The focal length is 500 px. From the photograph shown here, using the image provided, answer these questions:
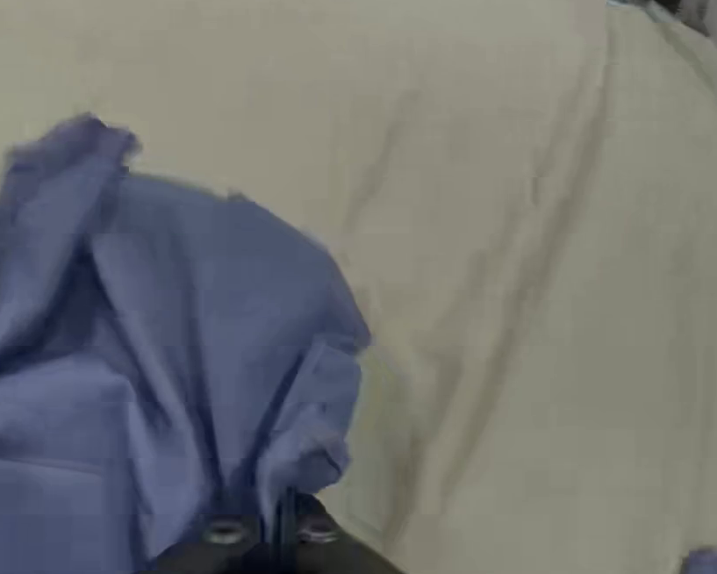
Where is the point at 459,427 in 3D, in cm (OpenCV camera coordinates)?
(3.8, 5.0, 17.5)

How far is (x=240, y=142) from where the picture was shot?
0.814 ft

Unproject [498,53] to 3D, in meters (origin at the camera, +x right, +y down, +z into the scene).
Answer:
(0.118, -0.184, 0.367)

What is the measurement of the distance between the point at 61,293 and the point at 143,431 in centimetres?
8.3

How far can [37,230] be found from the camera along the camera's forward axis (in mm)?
217

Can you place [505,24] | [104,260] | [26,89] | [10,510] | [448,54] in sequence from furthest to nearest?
[505,24]
[448,54]
[26,89]
[104,260]
[10,510]

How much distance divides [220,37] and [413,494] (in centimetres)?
31.8

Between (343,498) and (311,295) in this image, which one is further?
(311,295)

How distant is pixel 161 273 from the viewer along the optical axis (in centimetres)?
21.2

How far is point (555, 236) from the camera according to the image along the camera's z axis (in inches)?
9.60

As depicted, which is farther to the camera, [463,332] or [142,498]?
[463,332]

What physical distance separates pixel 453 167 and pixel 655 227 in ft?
0.425

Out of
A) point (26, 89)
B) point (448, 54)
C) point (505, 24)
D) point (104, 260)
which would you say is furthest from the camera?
point (505, 24)

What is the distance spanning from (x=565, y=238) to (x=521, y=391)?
0.095m

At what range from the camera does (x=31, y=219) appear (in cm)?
22.1

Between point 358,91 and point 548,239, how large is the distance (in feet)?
0.472

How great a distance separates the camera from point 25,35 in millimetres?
304

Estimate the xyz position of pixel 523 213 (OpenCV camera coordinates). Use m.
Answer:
(0.086, -0.037, 0.249)

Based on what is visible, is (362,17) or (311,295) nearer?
(311,295)

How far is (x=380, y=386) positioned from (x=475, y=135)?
0.173m

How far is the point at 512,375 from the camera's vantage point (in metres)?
0.192

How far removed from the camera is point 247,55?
306 mm

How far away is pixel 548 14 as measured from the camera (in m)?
0.465
